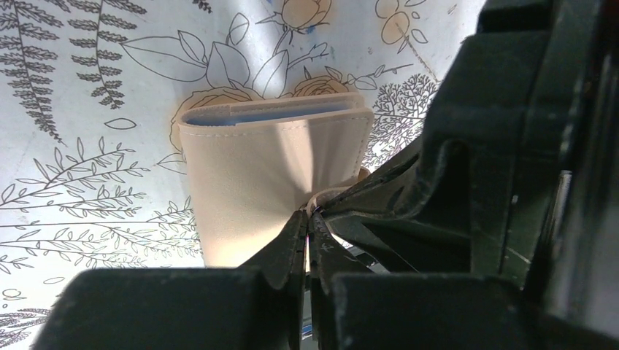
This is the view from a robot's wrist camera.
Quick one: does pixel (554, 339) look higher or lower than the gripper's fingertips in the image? In the image, pixel (554, 339) appears lower than the gripper's fingertips.
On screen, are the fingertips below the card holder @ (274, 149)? Yes.
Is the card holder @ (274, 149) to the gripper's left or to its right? I'm going with left.
